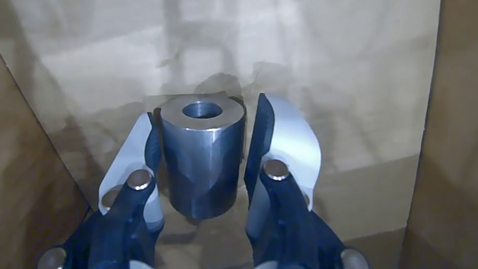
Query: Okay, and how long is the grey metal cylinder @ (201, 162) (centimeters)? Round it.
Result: 6 centimeters
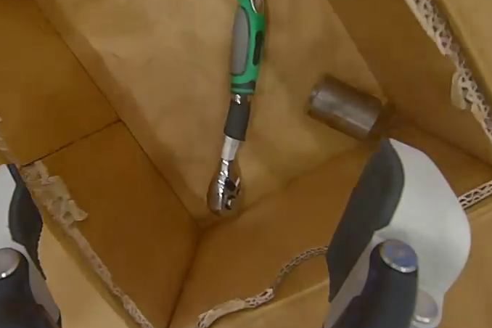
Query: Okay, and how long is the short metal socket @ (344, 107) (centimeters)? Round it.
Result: 6 centimeters
